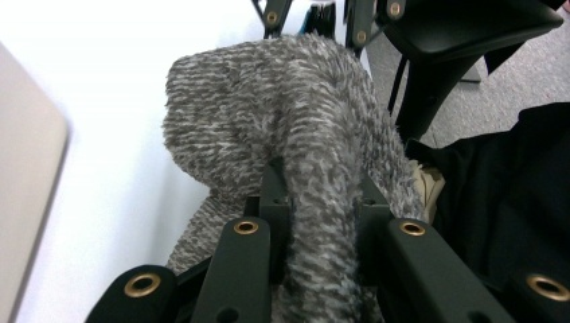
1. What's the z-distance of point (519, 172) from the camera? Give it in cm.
31.2
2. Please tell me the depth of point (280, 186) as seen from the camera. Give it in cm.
8.7
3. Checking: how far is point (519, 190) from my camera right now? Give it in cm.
29.8
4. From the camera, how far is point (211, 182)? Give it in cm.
12.5
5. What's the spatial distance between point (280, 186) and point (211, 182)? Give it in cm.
4.8
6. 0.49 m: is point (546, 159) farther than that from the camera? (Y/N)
N.
